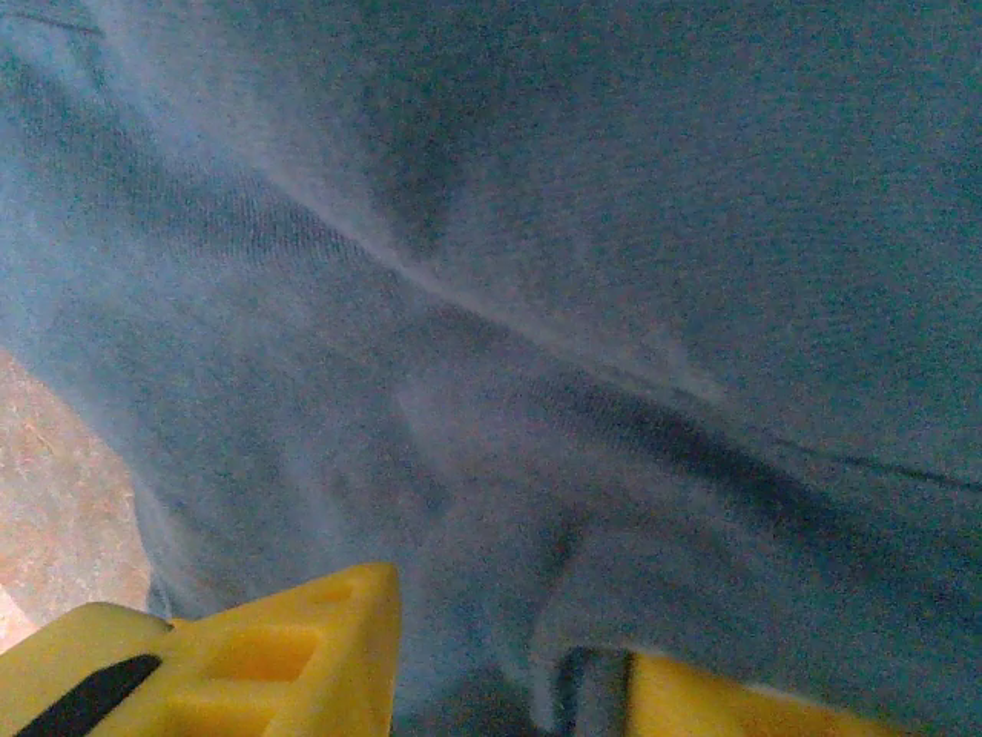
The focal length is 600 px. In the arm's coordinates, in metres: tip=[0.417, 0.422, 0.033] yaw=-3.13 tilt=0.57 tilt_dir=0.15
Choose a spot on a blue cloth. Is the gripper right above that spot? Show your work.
Blue cloth: pixel (563, 310)
Going straight down, the gripper lands at: (499, 589)
Error right in the image ~ 0.009 m
Error up in the image ~ 0.049 m
Image right, in the arm's axes = (cos(yaw), sin(yaw)) = (cos(-3.13), sin(-3.13)) = (-1.000, -0.012)
Image up, in the arm's axes = (-sin(yaw), cos(yaw)) = (0.012, -1.000)
Move = error right * image right + error up * image up = 0.009 * (-1.000, -0.012) + 0.049 * (0.012, -1.000) = (-0.008, -0.049) m
New position = tip + move = (0.417, 0.422) + (-0.008, -0.049) = (0.409, 0.373) m
Distance to move = sqrt((-0.008)**2 + (-0.049)**2) = 0.050 m
Lined up (within 0.02 m)? 0.050 >= 0.02, so no
